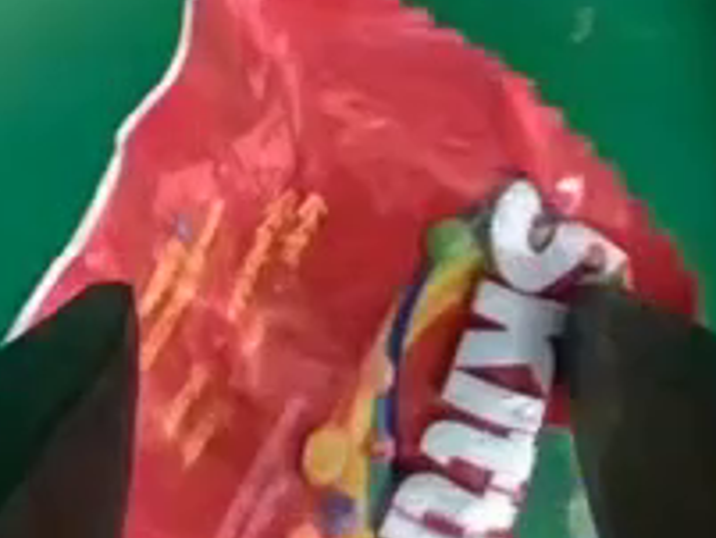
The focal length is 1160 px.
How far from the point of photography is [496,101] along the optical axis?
108 mm

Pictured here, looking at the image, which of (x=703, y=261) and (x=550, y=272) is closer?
(x=550, y=272)

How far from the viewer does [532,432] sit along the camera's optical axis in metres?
0.111

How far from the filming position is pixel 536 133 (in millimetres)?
108

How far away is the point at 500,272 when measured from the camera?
109 millimetres

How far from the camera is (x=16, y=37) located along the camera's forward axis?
114 mm

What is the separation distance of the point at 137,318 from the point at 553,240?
0.128 ft

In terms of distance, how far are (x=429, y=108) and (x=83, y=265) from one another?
38mm

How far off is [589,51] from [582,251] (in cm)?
2.6

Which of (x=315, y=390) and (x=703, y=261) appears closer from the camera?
(x=315, y=390)

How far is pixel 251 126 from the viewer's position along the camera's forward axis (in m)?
0.109

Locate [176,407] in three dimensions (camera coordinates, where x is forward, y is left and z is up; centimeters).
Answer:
(11.3, 1.8, -1.3)

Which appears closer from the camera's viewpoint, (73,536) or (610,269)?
(73,536)

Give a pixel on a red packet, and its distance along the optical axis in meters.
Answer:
[361,393], 0.111 meters

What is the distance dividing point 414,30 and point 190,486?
49mm

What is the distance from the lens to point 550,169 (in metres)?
0.108

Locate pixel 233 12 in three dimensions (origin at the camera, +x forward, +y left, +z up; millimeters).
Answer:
(108, 12, 24)

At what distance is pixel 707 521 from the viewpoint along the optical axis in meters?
0.081
